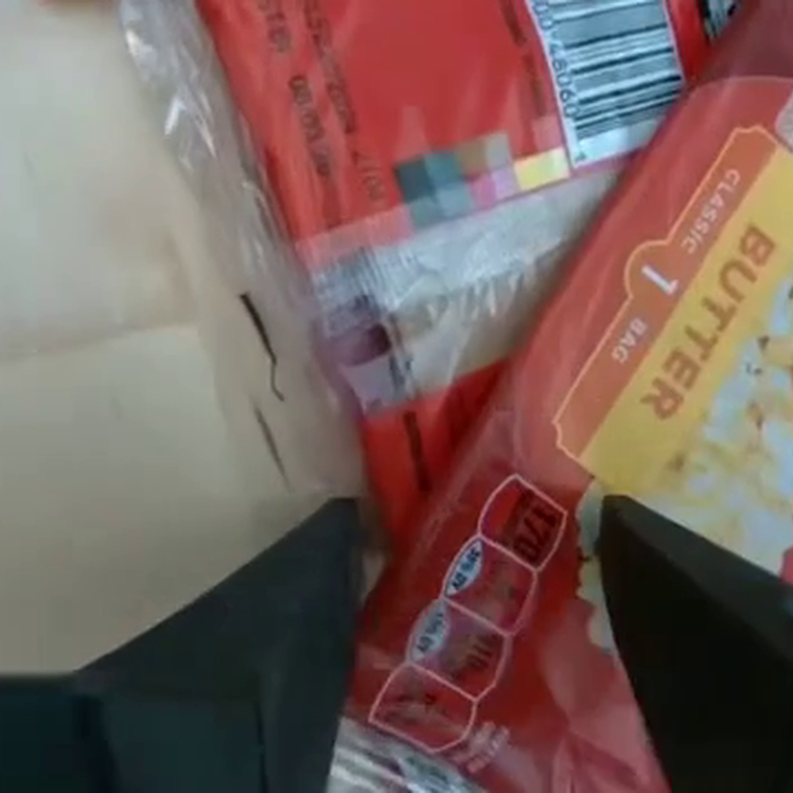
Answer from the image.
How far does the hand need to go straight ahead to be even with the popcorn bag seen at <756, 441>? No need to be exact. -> roughly 6 mm
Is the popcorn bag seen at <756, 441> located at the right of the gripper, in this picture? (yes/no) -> yes
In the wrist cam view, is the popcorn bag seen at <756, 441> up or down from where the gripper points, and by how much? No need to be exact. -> 11 mm up
